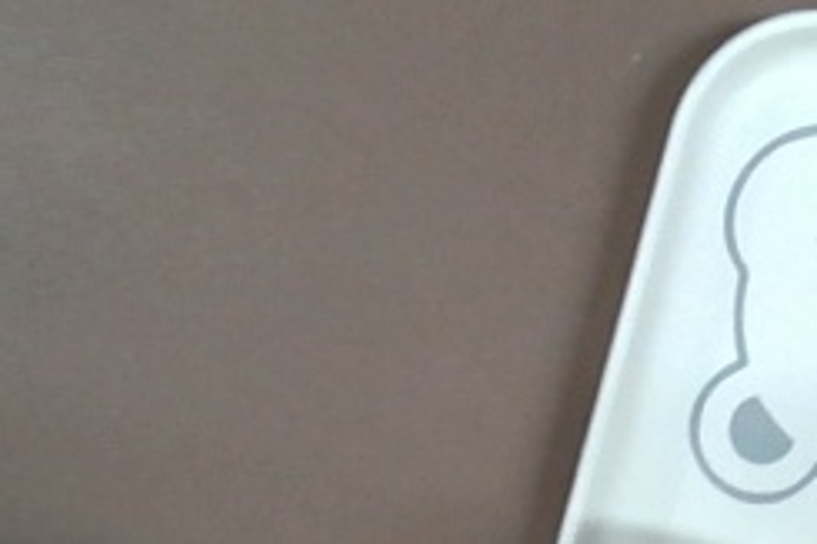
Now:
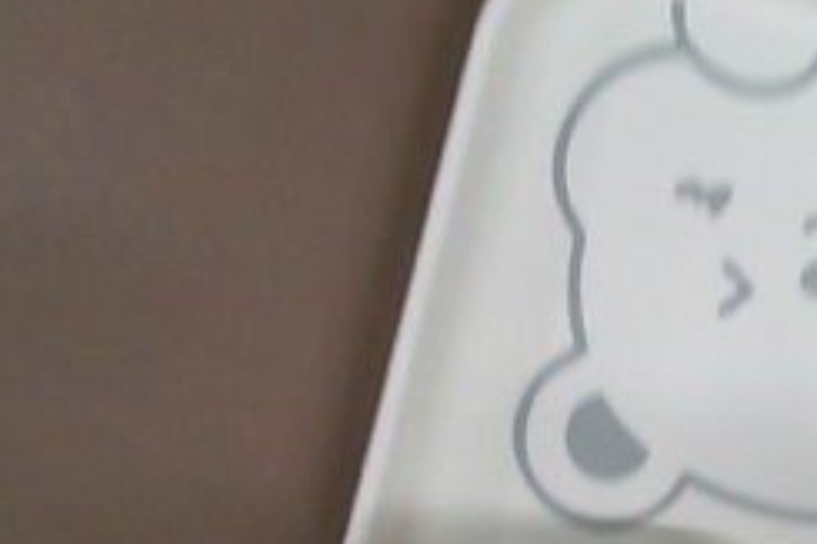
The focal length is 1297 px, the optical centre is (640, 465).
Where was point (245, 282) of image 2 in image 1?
[490, 309]
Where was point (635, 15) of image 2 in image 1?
[791, 104]
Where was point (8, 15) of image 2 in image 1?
[320, 107]
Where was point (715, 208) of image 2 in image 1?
out of view
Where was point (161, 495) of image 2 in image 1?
[424, 471]
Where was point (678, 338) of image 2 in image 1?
out of view
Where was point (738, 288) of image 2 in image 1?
out of view
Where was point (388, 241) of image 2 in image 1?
[598, 278]
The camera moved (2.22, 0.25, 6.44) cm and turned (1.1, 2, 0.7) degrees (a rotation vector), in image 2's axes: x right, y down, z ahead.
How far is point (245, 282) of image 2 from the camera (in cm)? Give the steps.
In image 1: (490, 309)
Lens distortion: small
Without the rotation = (490, 309) rotated by (-1.1, -2, -0.7) degrees = (443, 336)
Parallax in x = 443 - 245 = 198 px
Pixels from centre = 443 - 640 = -197 px
Depth = (focal length × move right - pixels from centre × move ahead) / parallax = (1297 × 2.22 - (-197) × 6.44) / 198 = (2879.34 - (-1268.68)) / 198 = 4148.02 / 198 = 20.9 cm
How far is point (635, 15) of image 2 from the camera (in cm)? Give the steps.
In image 1: (791, 104)
Lens distortion: small
Without the rotation = (791, 104) rotated by (-1.1, -2, -0.7) degrees = (740, 130)
Parallax in y = 130 - 15 = 115 px
Pixels from centre = 130 - 465 = -335 px
Depth = (focal length × move down - pixels from centre × move ahead) / parallax = (1297 × 0.25 - (-335) × 6.44) / 115 = (324.25 - (-2157.4)) / 115 = 2481.65 / 115 = 21.6 cm
